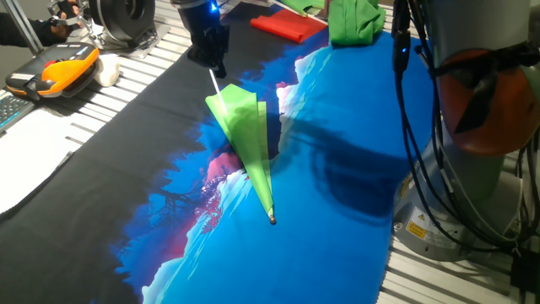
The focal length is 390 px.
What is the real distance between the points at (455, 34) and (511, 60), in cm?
7.0
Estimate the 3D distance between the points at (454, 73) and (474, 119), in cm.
6.3
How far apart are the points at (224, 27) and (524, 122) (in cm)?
56.6
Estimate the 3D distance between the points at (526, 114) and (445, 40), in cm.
13.1
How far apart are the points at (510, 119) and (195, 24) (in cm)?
53.2
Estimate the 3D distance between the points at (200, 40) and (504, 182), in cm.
59.0
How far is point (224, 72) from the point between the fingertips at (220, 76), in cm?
1.3
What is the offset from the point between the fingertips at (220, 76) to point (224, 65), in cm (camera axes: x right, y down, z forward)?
0.9, -2.0, -1.6
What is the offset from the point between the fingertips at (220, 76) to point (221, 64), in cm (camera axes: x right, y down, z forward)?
0.4, -2.1, -2.0
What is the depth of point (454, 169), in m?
0.656
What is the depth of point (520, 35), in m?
0.443
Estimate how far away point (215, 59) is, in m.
0.790
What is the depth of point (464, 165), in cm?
53.9
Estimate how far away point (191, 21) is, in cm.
71.3
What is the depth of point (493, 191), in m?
0.640
